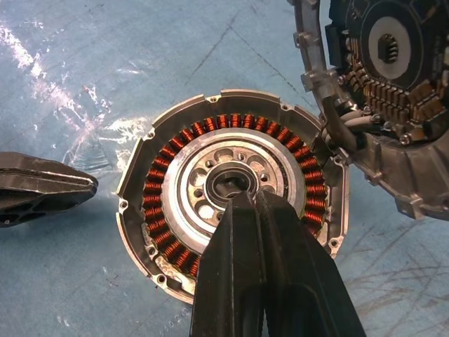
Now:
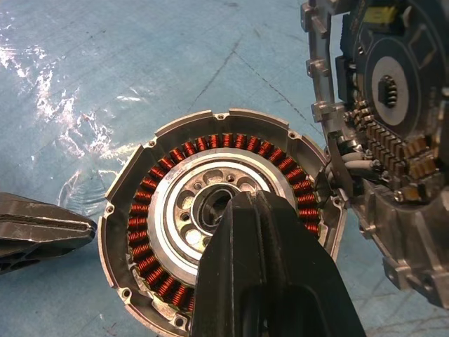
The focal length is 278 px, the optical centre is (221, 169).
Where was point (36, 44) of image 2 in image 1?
[34, 17]
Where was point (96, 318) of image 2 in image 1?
[100, 270]
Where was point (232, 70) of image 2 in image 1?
[228, 45]
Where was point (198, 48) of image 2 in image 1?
[195, 23]
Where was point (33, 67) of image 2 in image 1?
[32, 39]
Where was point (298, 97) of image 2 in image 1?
[291, 72]
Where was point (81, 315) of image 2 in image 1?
[86, 268]
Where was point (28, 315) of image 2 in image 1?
[37, 268]
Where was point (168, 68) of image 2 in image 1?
[166, 42]
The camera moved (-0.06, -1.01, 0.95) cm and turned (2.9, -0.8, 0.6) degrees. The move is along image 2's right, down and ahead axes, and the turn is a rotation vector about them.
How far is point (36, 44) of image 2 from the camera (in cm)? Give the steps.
Same point in image 1: (34, 17)
Lens distortion: small
Without the rotation = (34, 17) rotated by (-2.9, 0.8, -0.6) degrees = (43, 38)
Disparity in x = 43 - 36 = 7 px, too small to triangulate
Estimated depth: about 23.2 cm
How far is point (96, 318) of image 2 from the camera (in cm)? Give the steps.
Same point in image 1: (100, 270)
Lens distortion: small
Without the rotation = (100, 270) rotated by (-2.9, 0.8, -0.6) degrees = (103, 287)
Disparity in y = 287 - 318 = -31 px
Pixels from centre = 287 - 169 = 118 px
Depth = (focal length * move down - pixels from centre * move ahead) / disparity = (278 * (-1.01) - 118 * 0.95) / (-31) = (-280.78 - 112.1) / (-31) = -392.88 / (-31) = 12.7 cm
